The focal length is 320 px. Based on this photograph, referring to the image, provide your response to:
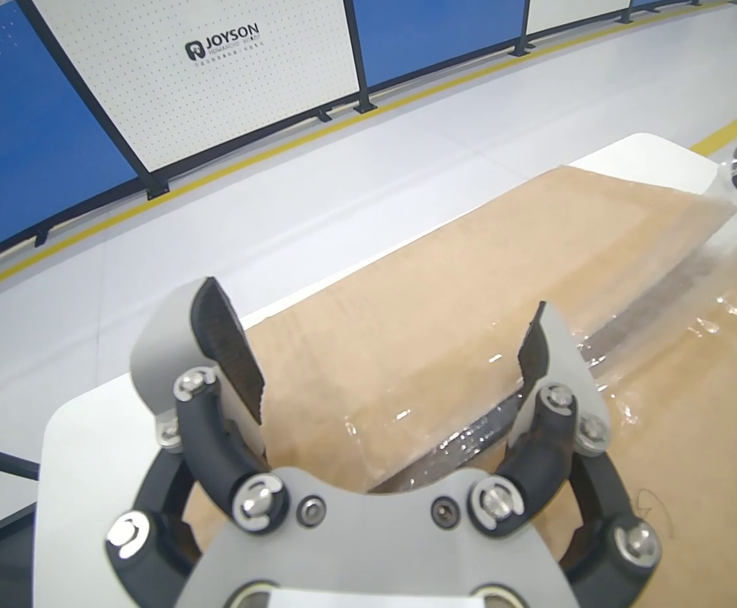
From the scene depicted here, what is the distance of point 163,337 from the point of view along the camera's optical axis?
0.079 meters

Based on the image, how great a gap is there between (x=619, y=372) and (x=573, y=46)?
3417 mm

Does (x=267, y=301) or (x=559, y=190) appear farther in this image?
(x=267, y=301)

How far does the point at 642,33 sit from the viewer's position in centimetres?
235.1

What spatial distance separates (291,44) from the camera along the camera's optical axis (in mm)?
1727

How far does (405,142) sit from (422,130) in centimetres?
16.1

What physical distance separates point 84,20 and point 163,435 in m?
2.178

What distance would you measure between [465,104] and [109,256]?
2295mm

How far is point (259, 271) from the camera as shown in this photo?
1.392 meters

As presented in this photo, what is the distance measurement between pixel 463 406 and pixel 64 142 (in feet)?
7.712

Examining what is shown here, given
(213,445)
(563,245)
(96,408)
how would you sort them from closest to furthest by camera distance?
1. (213,445)
2. (563,245)
3. (96,408)

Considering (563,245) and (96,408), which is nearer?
(563,245)

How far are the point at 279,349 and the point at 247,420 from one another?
86 millimetres

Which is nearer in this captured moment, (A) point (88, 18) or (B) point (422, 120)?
(A) point (88, 18)

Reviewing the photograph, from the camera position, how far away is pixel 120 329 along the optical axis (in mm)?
1328

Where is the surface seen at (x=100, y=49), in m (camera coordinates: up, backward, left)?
(1.207, -1.379, 1.285)

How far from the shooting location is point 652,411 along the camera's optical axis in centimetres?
11.8

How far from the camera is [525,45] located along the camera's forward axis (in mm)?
2324

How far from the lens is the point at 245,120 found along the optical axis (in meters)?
1.890

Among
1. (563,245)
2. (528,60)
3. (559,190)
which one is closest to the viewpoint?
(563,245)

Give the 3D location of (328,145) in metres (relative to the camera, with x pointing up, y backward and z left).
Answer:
(0.993, -1.934, 0.247)

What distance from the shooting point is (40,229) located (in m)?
1.798

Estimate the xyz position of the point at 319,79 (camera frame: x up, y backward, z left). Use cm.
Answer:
(142.5, -192.0, 31.4)
